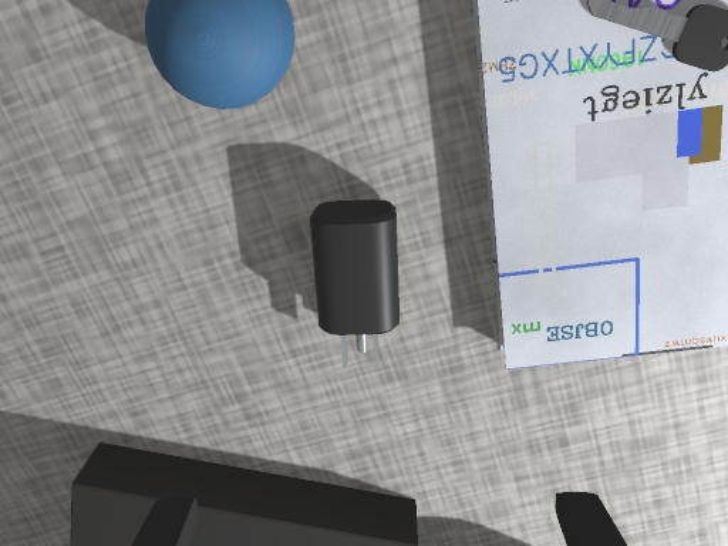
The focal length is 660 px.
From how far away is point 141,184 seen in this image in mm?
256

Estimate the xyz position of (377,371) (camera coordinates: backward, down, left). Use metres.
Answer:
(-0.283, 0.042, -0.006)

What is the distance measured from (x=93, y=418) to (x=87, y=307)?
56 mm

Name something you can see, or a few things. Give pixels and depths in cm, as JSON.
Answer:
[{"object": "key", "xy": [684, 31], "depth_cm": 21.0}, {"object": "charger", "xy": [356, 270], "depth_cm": 23.8}, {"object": "ball", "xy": [221, 47], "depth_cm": 19.1}, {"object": "book", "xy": [602, 184], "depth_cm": 23.3}]

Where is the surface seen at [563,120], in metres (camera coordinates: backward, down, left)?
(-0.225, -0.052, -0.068)

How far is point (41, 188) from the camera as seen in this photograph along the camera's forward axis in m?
0.258

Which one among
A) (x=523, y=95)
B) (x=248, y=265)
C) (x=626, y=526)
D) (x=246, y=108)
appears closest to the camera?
(x=523, y=95)

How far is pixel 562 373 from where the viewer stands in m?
0.280

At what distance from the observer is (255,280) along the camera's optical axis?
269 millimetres

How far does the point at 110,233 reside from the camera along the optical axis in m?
0.264

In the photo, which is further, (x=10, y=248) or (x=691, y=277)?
(x=10, y=248)

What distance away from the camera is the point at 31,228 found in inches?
10.42

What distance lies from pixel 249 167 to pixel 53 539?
0.716 feet

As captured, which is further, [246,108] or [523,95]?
[246,108]

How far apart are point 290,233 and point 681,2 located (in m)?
0.157

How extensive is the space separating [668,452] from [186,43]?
258 millimetres

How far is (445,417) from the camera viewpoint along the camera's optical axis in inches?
11.43

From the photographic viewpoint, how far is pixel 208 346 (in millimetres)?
282
